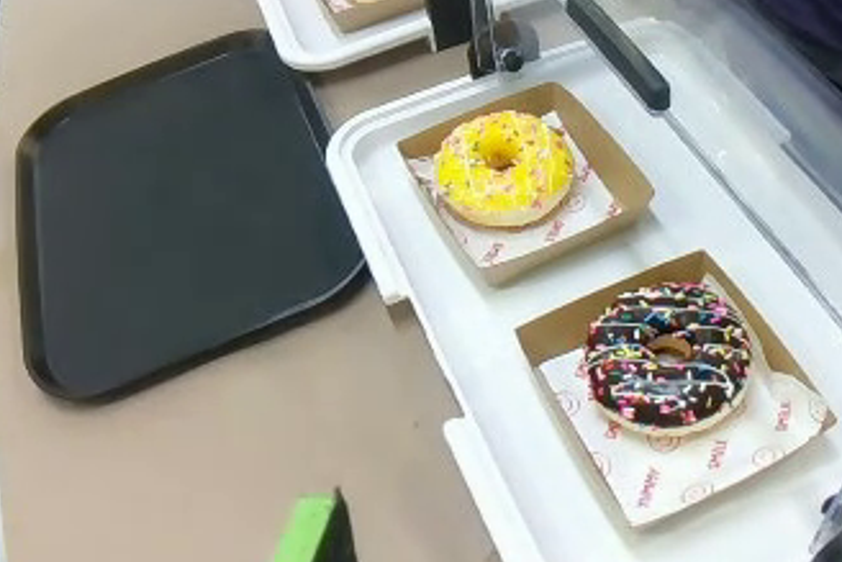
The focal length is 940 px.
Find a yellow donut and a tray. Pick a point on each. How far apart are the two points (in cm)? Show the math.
Yellow donut: pixel (501, 165), depth ≈ 64.2 cm
Tray: pixel (165, 180), depth ≈ 73.5 cm
Gap across the image ≈ 28.6 cm
Depth gap = 73.5 - 64.2 = 9.3 cm
Distance = √(gap across the image² + depth gap²) = √(28.6² + 9.3²) = 30.1 cm
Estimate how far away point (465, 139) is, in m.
0.641
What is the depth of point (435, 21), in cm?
73.0
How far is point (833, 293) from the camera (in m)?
0.528
